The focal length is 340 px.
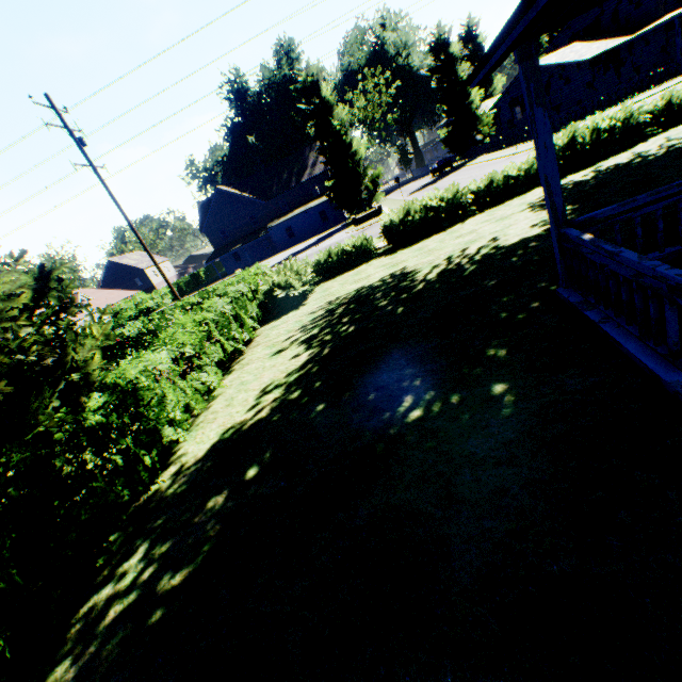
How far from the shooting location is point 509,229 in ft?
34.1

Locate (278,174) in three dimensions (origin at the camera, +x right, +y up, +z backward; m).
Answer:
(-9.16, 24.50, -50.09)

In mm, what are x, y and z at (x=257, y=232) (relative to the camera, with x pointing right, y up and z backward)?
(-11875, 15354, -48406)

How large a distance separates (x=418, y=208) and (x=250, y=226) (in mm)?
40760

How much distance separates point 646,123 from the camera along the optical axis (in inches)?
531

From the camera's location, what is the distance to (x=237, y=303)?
11719 mm

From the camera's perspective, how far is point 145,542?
471cm

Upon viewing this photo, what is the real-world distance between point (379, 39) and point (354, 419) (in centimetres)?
8537

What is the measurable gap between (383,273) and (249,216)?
43496 millimetres

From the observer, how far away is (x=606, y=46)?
3216 cm

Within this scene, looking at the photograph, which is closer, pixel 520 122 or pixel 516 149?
pixel 516 149

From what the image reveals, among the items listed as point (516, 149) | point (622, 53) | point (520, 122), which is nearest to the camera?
point (516, 149)

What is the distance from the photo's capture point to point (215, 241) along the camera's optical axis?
51156 millimetres

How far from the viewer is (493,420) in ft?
13.1

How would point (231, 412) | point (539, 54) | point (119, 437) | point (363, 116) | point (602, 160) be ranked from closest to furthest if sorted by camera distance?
point (119, 437) < point (231, 412) < point (602, 160) < point (363, 116) < point (539, 54)

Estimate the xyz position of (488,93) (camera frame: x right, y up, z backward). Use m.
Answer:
(28.65, 48.09, -66.19)

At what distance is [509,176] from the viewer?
14422 millimetres

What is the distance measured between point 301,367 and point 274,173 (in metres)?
50.5

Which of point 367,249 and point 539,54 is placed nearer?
point 367,249

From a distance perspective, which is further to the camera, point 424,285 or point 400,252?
point 400,252

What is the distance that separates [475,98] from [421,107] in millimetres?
28082

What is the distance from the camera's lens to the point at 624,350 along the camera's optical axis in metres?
3.87

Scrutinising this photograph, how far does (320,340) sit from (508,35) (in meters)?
6.73
